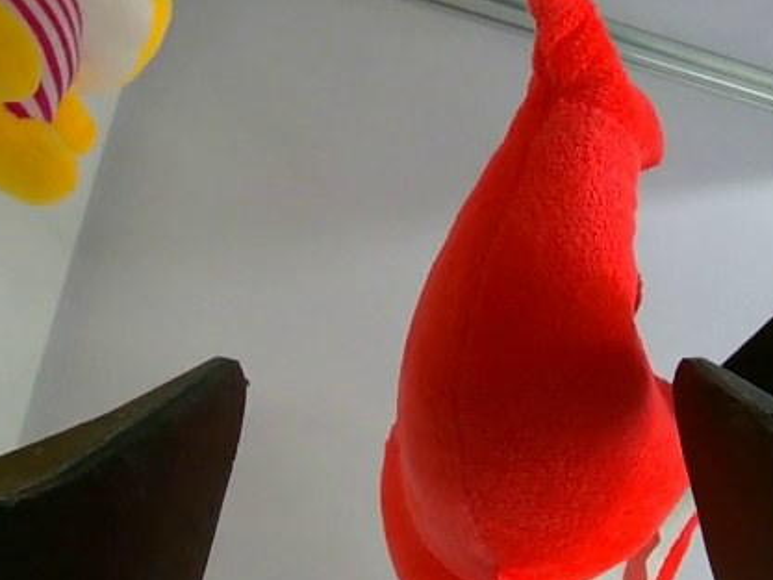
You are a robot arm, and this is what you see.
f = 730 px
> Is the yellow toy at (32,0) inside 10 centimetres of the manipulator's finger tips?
no
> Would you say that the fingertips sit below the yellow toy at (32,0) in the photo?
yes
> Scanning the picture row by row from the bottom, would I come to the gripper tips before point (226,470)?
no
